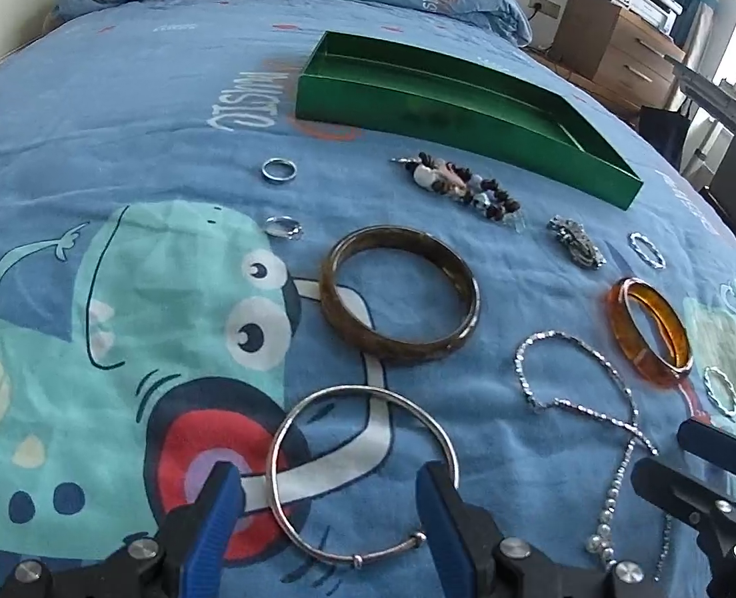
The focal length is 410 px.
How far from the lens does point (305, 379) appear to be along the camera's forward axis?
0.506 feet

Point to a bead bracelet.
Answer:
(462, 183)

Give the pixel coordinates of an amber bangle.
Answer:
(642, 346)

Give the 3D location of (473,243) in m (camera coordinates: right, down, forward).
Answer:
(0.059, -0.032, 0.223)

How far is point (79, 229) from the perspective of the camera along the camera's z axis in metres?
0.178

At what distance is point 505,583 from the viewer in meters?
0.065

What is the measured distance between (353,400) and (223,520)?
0.073 metres

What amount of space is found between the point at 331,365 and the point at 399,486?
0.054 meters

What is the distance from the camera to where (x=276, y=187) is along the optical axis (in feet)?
0.728

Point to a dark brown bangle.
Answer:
(462, 286)

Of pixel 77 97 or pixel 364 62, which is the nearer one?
pixel 77 97

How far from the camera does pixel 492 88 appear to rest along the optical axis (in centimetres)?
44.8

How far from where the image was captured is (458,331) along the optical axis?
173mm

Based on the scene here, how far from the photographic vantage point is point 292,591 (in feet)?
0.340

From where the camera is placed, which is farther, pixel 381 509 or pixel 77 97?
pixel 77 97

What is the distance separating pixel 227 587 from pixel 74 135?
1.046ft

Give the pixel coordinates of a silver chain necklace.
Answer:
(622, 406)

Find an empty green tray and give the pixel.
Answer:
(569, 143)

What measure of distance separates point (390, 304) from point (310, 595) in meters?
0.126

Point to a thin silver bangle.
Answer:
(289,513)

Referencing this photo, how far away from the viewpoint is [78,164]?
214 millimetres

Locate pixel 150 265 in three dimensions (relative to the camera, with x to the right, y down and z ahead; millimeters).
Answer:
(-100, -19, 171)

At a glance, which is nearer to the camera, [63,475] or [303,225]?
[63,475]
